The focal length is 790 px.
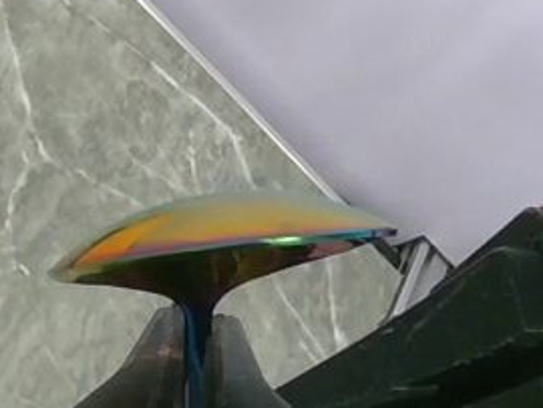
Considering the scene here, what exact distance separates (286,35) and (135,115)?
161mm

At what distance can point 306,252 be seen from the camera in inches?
4.57

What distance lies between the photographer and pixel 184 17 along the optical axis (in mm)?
710

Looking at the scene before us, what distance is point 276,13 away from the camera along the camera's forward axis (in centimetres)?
69.0

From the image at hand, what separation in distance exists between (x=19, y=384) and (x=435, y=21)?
418 mm

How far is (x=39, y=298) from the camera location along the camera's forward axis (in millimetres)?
519

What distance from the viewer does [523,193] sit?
0.720 metres

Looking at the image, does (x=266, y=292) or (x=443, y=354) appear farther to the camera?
(x=266, y=292)

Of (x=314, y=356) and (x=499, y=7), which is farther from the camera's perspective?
(x=314, y=356)

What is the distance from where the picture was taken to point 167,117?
64.8cm

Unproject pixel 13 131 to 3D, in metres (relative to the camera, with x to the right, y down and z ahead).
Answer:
(-0.183, -0.051, 0.551)

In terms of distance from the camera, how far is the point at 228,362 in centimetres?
11.2

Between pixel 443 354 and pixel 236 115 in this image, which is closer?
pixel 443 354

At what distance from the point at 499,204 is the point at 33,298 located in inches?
17.17

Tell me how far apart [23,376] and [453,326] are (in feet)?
1.262

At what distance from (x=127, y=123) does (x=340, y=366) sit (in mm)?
459

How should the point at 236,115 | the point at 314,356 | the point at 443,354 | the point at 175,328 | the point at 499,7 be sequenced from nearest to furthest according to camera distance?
the point at 175,328, the point at 443,354, the point at 499,7, the point at 314,356, the point at 236,115

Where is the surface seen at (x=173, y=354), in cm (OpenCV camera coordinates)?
(-1.5, 2.2, 11.6)

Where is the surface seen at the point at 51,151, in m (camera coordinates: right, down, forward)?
(-0.160, -0.038, 0.566)

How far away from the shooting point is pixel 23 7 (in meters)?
0.597

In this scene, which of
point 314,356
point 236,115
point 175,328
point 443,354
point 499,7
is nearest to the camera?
point 175,328

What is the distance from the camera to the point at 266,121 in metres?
0.739

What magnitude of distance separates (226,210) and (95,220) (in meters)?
0.475
